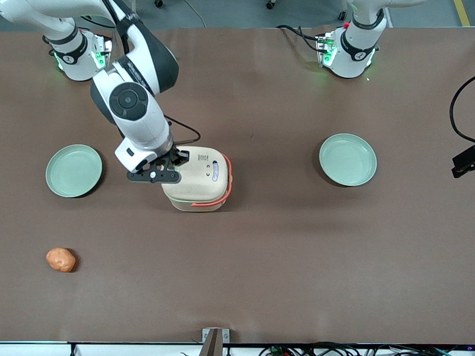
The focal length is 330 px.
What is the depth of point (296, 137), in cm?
119.0
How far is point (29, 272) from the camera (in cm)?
104.1
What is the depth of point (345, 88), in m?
1.260
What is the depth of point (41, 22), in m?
1.014
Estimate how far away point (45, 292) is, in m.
1.016
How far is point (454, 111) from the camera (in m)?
1.217
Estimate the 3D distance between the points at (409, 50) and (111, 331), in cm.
150.7
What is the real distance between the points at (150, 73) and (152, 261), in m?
0.635
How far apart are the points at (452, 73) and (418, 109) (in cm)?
23.1
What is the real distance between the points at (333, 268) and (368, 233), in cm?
16.9
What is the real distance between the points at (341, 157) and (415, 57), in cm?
57.0
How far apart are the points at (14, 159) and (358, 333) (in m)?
1.275
